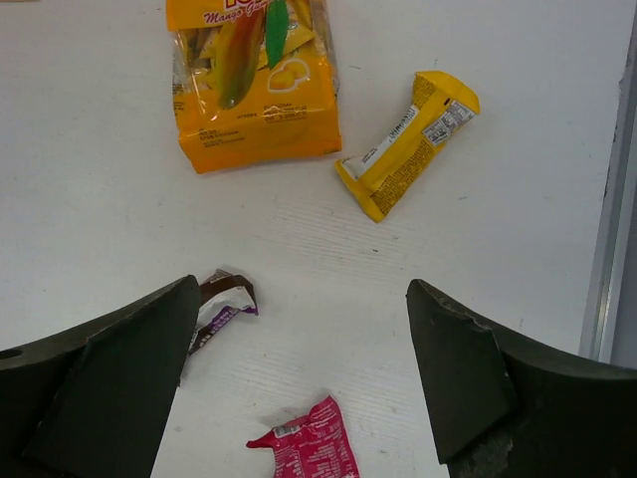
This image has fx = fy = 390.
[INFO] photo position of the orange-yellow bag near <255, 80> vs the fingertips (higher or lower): Higher.
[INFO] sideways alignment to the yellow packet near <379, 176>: Right: 6 cm.
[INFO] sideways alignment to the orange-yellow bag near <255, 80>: Left: 4 cm.
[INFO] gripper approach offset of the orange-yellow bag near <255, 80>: 21 cm.
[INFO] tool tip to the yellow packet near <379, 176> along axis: 18 cm.
